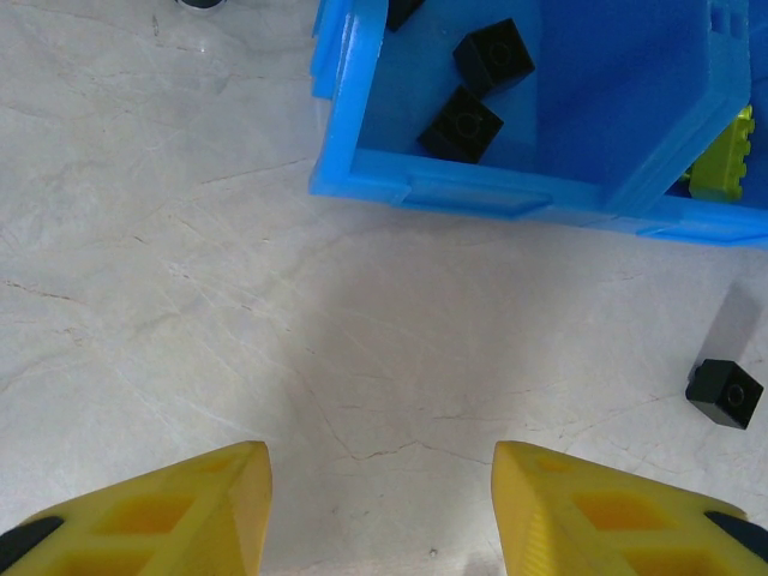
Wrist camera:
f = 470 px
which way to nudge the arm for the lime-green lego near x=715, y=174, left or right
right

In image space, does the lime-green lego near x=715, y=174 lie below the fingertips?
no

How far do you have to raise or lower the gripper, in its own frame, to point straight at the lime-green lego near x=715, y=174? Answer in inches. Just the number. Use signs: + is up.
0.3

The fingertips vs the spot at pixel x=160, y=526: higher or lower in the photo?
higher

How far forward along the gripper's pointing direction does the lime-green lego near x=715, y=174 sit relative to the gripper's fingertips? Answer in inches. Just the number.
9.0

